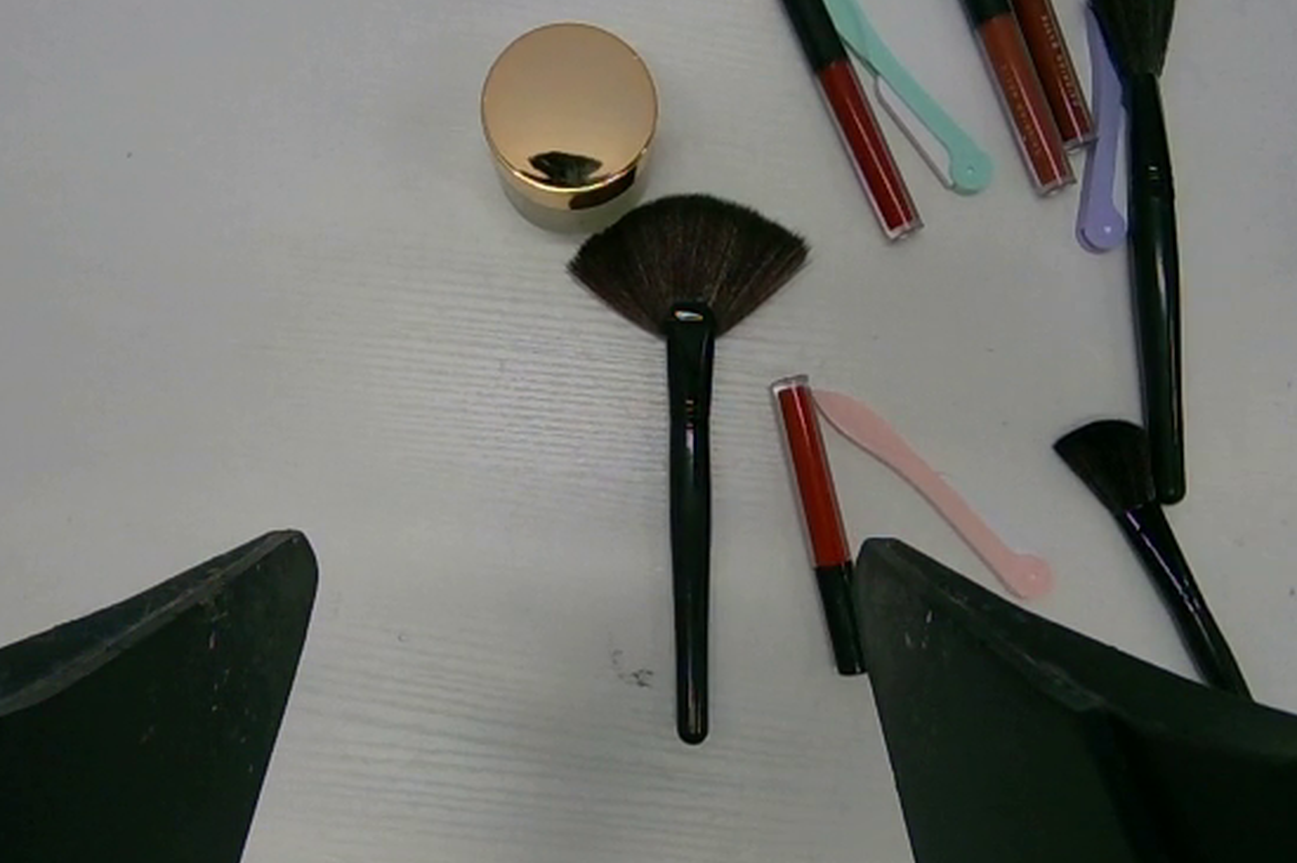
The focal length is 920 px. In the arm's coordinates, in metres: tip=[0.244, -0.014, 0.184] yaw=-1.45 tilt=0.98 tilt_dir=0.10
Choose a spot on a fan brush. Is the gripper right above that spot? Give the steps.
Fan brush: pixel (687, 267)
Spot straight below the gripper: (588, 547)
Error right in the picture ≈ 0.033 m
Error up in the picture ≈ 0.096 m
Picture right, in the arm's axes = (cos(yaw), sin(yaw)) = (cos(-1.45), sin(-1.45)) = (0.121, -0.993)
Picture up, in the arm's axes = (-sin(yaw), cos(yaw)) = (0.993, 0.121)
Move = error right × picture right + error up × picture up = 0.033 × (0.121, -0.993) + 0.096 × (0.993, 0.121) = (0.099, -0.021) m
New position = tip + move = (0.244, -0.014) + (0.099, -0.021) = (0.343, -0.035) m
Length of the move = √(0.099² + (-0.021)²) = 0.101 m
Lined up (within 0.02 m)? 0.101 ≥ 0.02, so no
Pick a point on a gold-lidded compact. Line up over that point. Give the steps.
Gold-lidded compact: pixel (567, 97)
Spot straight below the gripper: (588, 547)
Error right in the picture ≈ -0.007 m
Error up in the picture ≈ 0.138 m
Picture right, in the arm's axes = (cos(yaw), sin(yaw)) = (cos(-1.45), sin(-1.45)) = (0.121, -0.993)
Picture up, in the arm's axes = (-sin(yaw), cos(yaw)) = (0.993, 0.121)
Move = error right × picture right + error up × picture up = -0.007 × (0.121, -0.993) + 0.138 × (0.993, 0.121) = (0.136, 0.024) m
New position = tip + move = (0.244, -0.014) + (0.136, 0.024) = (0.380, 0.010) m
Length of the move = √(0.136² + 0.024²) = 0.138 m
Already lined up (within 0.02 m)? 0.138 ≥ 0.02, so no
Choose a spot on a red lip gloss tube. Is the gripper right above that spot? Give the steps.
Red lip gloss tube: pixel (812, 27)
Spot straight below the gripper: (588, 547)
Error right in the picture ≈ 0.077 m
Error up in the picture ≈ 0.182 m
Picture right, in the arm's axes = (cos(yaw), sin(yaw)) = (cos(-1.45), sin(-1.45)) = (0.121, -0.993)
Picture up, in the arm's axes = (-sin(yaw), cos(yaw)) = (0.993, 0.121)
Move = error right × picture right + error up × picture up = 0.077 × (0.121, -0.993) + 0.182 × (0.993, 0.121) = (0.190, -0.054) m
New position = tip + move = (0.244, -0.014) + (0.190, -0.054) = (0.434, -0.068) m
Length of the move = √(0.190² + (-0.054)²) = 0.198 m
Lined up (within 0.02 m)? 0.198 ≥ 0.02, so no
